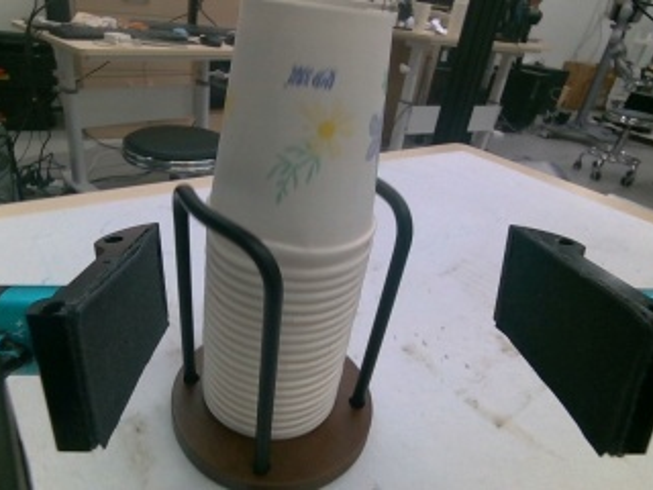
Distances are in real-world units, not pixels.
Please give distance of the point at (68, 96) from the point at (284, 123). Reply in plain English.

The distance separating the point at (68, 96) and the point at (284, 123) is roughly 69in.

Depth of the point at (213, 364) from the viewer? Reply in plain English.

The camera sees the point at (213, 364) at a depth of 8in.

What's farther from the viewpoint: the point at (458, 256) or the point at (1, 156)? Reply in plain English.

Given the point at (458, 256) and the point at (1, 156), the farther one from the lens is the point at (1, 156).

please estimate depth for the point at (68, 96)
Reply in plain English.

Measured from the camera, the point at (68, 96) is 61in away.

